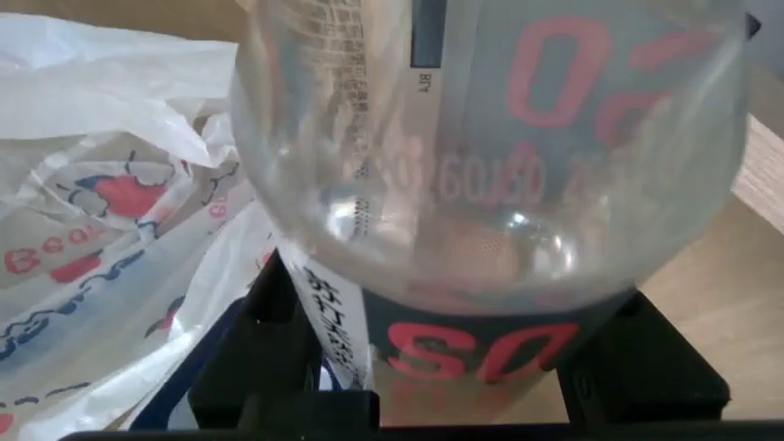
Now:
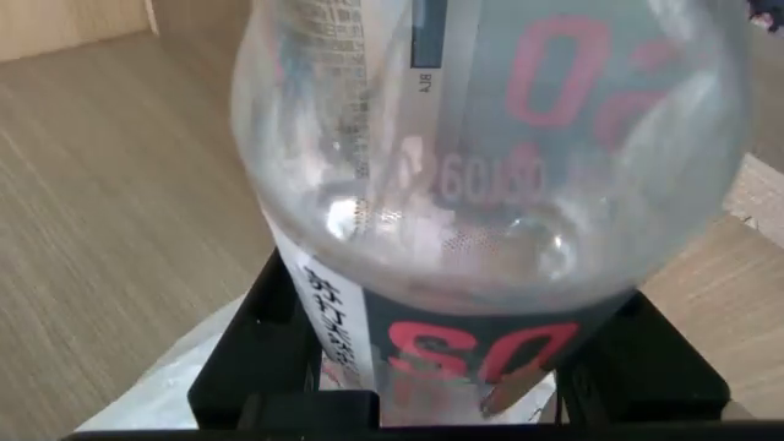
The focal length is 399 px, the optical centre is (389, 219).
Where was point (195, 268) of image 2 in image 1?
out of view
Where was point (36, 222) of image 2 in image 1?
out of view
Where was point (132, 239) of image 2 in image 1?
out of view
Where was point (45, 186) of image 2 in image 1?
out of view
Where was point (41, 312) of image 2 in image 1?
out of view
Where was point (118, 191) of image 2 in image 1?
out of view
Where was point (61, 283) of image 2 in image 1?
out of view
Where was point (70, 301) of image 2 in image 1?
out of view
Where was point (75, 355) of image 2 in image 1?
out of view
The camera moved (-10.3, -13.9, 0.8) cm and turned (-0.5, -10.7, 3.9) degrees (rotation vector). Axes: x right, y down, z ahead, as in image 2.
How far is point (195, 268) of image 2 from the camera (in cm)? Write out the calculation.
In image 1: out of view, so can't triangulate
Estimated depth ~ 34.9 cm
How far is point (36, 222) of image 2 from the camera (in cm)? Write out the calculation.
In image 1: out of view, so can't triangulate
Estimated depth ~ 33.2 cm
